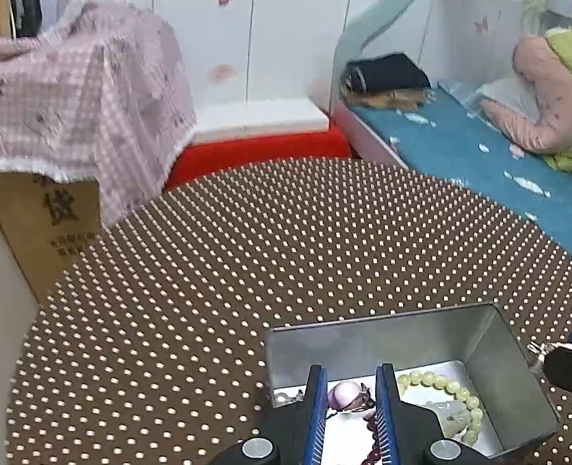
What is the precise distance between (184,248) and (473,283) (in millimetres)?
272

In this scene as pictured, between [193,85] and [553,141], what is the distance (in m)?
1.452

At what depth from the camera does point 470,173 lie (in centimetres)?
108.7

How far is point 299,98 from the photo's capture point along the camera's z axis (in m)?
1.662

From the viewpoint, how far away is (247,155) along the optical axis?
1408mm

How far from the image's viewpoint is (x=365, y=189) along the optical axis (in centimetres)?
43.9

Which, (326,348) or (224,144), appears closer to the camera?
(326,348)

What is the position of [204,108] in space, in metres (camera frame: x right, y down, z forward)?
(-0.359, -0.532, 1.558)

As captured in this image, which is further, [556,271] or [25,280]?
[25,280]

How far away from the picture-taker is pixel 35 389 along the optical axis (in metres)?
0.232

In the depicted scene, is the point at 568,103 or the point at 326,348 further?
the point at 568,103

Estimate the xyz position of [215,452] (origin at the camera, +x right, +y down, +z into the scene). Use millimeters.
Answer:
(-49, 131, 205)

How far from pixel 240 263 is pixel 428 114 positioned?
1.377 metres

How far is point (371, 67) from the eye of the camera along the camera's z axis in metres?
1.445

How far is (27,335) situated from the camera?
27.0cm

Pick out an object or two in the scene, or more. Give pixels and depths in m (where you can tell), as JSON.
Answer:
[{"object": "blue cover", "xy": [569, 188], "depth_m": 1.075}, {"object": "brown dotted tablecloth", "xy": [229, 269], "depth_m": 0.334}, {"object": "open metal tin", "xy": [507, 355], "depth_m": 0.192}, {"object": "pink bead ornament", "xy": [343, 395], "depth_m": 0.122}, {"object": "pale green bead bracelet", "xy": [452, 386]}]

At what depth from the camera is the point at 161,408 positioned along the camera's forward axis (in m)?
0.228

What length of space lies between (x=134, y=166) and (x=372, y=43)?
3.981 feet
